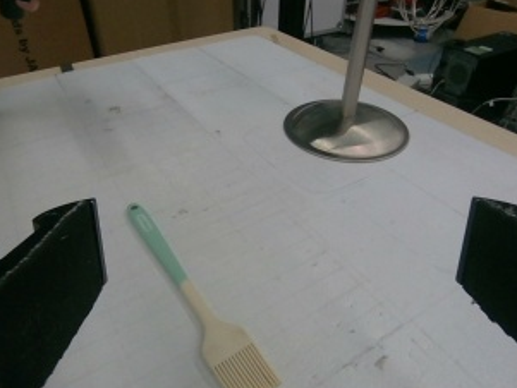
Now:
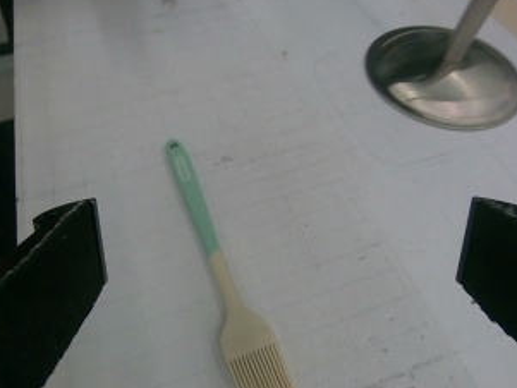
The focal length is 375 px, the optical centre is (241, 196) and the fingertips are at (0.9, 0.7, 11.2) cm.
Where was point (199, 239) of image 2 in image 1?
[168, 275]
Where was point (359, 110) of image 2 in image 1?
[287, 161]
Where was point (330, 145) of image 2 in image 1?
[269, 187]
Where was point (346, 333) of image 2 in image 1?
[315, 325]
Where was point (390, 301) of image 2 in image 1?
[347, 292]
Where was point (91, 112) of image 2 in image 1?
[55, 195]
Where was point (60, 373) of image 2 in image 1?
out of view
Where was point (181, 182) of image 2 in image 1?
[144, 234]
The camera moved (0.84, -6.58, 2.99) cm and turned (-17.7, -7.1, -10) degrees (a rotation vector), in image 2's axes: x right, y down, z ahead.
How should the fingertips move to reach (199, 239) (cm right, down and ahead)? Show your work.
Same point in image 1: (168, 275)
Lens distortion: small
Corrected for the turn = (168, 275) rotated by (17.7, 7.1, 10) degrees = (214, 149)
Parallax in y = 149 - 239 = -90 px
Pixels from centre = 149 - 196 = -47 px
Depth = (focal length · move down - pixels from centre · move ahead) / parallax = (375 · (-6.58) - (-47) · 2.99) / (-90) = (-2467.5 - (-140.53)) / (-90) = -2326.97 / (-90) = 25.9 cm
Right of the camera = (x - centre x) · depth / focal length = (199 - 241) · 25.9 / 375 = -2.9 cm
Down from the camera = (y - centre y) · depth / focal length = (239 - 196) · 25.9 / 375 = 3.0 cm
Offset = (right, down, depth) - fingertips = (-2.9, 3.0, 25.9) - (0.9, 0.7, 11.2) = (-3.8, 2.3, 14.7) cm
Between the fingers? no
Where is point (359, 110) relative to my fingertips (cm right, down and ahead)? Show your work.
Same point in image 1: (287, 161)
Lens distortion: small
Corrected for the turn = (287, 161) rotated by (17.7, 7.1, 10) degrees = (358, 49)
Parallax in y = 49 - 110 = -61 px
Pixels from centre = 49 - 196 = -147 px
Depth = (focal length · move down - pixels from centre · move ahead) / parallax = (375 · (-6.58) - (-147) · 2.99) / (-61) = (-2467.5 - (-439.53)) / (-61) = -2027.97 / (-61) = 33.2 cm
Right of the camera = (x - centre x) · depth / focal length = (359 - 241) · 33.2 / 375 = 10.4 cm
Down from the camera = (y - centre y) · depth / focal length = (110 - 196) · 33.2 / 375 = -7.6 cm
Offset = (right, down, depth) - fingertips = (10.4, -7.6, 33.2) - (0.9, 0.7, 11.2) = (9.5, -8.3, 22.0) cm
Between the fingers? no
